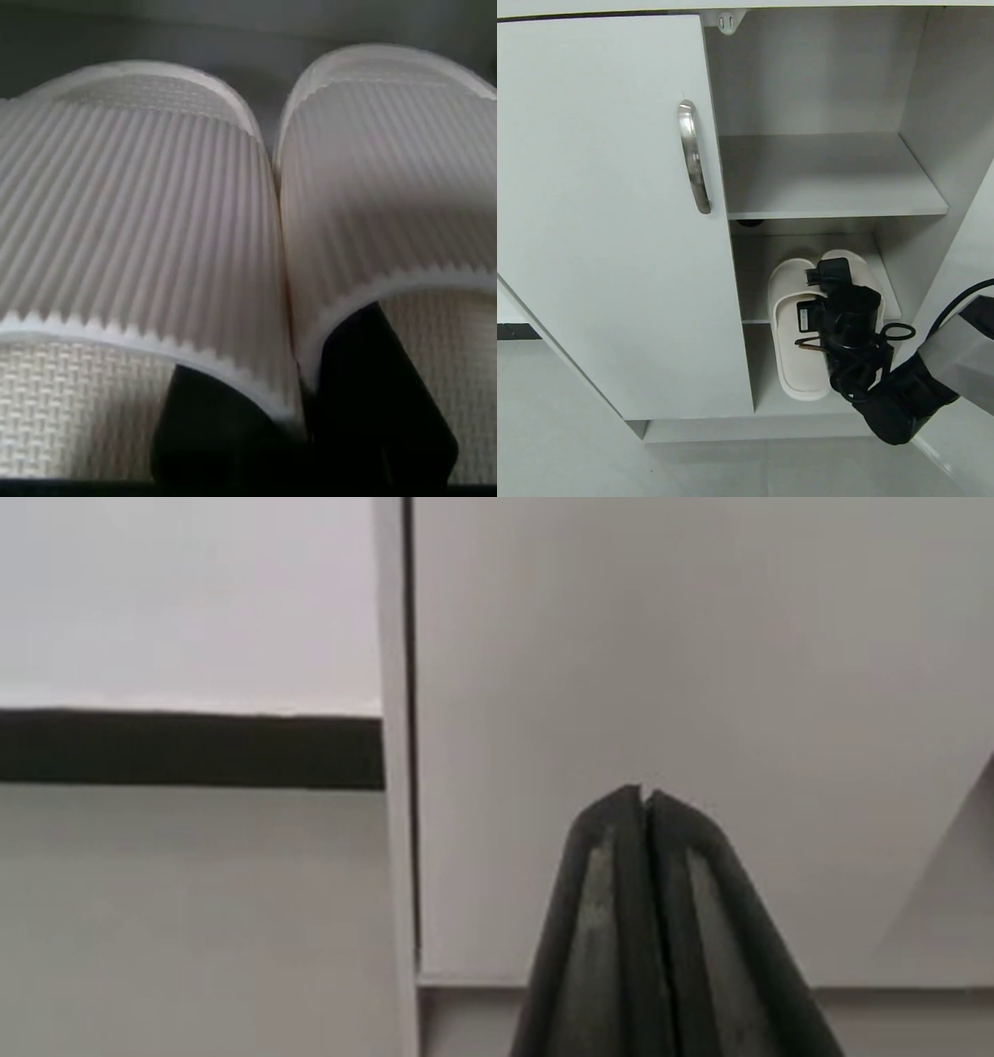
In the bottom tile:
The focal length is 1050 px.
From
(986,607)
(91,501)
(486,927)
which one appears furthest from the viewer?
(91,501)

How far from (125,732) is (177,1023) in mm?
233

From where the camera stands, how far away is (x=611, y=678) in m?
0.44

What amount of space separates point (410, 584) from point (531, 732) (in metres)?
0.09

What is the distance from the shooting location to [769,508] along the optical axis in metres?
0.38

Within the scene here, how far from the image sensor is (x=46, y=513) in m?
0.70

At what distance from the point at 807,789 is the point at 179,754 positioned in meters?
0.53

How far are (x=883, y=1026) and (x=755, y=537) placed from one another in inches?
19.80

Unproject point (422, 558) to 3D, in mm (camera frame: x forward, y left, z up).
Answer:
(390, 26, 79)

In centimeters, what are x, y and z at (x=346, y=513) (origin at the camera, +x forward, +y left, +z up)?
(70.3, 9.8, 17.1)

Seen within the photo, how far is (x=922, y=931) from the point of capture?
640 millimetres

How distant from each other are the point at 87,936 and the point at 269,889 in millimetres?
136

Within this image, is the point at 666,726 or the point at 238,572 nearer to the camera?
the point at 666,726

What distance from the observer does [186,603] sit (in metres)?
0.75

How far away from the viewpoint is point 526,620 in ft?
1.36

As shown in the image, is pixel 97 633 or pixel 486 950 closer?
pixel 486 950

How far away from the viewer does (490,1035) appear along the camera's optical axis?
72.9 centimetres

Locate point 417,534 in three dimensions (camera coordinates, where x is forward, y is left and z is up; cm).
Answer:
(38.2, 2.8, 8.6)

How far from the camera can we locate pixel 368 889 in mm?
814

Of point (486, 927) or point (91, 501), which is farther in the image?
point (91, 501)

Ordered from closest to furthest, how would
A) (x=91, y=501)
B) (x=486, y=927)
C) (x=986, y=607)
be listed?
(x=986, y=607) < (x=486, y=927) < (x=91, y=501)

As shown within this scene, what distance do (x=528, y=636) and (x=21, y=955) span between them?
1.756 feet

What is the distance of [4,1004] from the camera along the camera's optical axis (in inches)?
29.25
